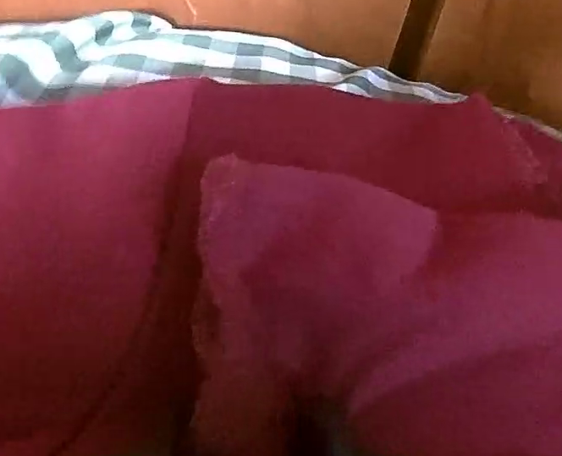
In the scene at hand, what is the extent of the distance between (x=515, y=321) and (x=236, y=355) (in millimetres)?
76

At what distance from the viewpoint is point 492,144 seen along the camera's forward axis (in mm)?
198

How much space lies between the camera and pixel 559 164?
0.693 feet

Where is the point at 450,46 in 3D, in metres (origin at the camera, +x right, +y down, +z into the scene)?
(0.113, -0.122, 0.318)

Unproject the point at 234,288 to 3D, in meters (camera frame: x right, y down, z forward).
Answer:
(-0.011, 0.014, 0.120)

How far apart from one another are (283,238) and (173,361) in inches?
1.57

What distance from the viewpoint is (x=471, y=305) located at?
0.416ft

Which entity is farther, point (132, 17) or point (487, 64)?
point (487, 64)

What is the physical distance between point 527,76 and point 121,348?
0.33 metres

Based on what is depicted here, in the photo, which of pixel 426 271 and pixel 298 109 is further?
pixel 298 109

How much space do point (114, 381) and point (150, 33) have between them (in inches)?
8.68

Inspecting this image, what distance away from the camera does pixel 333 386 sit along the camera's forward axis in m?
0.12

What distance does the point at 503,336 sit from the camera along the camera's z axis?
0.13 metres

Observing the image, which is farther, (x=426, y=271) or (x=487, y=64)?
(x=487, y=64)

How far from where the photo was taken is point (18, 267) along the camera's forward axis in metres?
0.12

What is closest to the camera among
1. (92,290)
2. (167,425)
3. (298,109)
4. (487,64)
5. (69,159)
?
(167,425)

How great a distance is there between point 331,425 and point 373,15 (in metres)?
0.27

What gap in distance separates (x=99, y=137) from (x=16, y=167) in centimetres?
2.9

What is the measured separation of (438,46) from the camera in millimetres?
319

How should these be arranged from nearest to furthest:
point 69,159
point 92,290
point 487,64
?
point 92,290 < point 69,159 < point 487,64

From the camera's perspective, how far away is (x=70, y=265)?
0.13 metres

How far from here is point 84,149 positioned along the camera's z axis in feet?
0.51

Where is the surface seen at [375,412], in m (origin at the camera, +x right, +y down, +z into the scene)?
(0.023, 0.043, 0.115)
